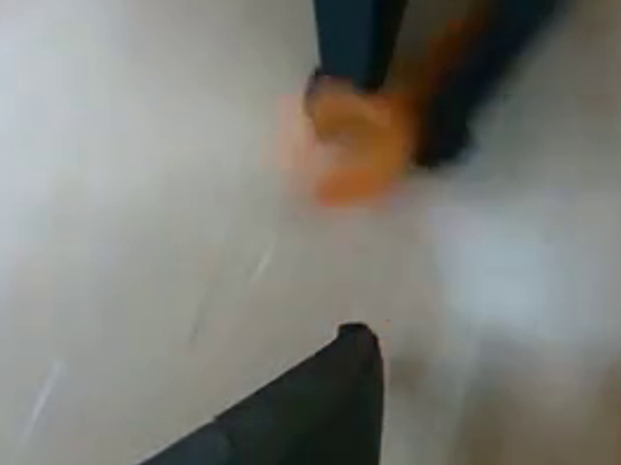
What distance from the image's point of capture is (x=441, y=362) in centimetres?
11.5

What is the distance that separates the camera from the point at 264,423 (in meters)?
0.077

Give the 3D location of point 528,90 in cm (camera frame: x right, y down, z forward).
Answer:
(3.5, -2.3, 12.1)

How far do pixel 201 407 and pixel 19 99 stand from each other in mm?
54

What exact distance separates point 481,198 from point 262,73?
4.0 cm

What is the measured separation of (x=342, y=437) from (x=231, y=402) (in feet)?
0.115

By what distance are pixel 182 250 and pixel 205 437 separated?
0.049m

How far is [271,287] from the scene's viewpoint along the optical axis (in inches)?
4.66

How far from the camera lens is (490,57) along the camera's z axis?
110 millimetres

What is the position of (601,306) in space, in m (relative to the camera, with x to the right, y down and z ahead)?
(0.046, 0.012, 0.115)

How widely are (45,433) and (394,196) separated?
0.197 feet

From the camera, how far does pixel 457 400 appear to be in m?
0.114

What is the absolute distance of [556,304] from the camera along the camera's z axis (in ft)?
0.378

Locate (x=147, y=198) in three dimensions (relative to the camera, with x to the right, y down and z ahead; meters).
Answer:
(-0.024, -0.005, 0.121)

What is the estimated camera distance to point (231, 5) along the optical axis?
12.6cm

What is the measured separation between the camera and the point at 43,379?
0.388 feet

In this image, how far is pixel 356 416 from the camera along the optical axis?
8.9 centimetres

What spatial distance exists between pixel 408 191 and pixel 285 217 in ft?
0.063
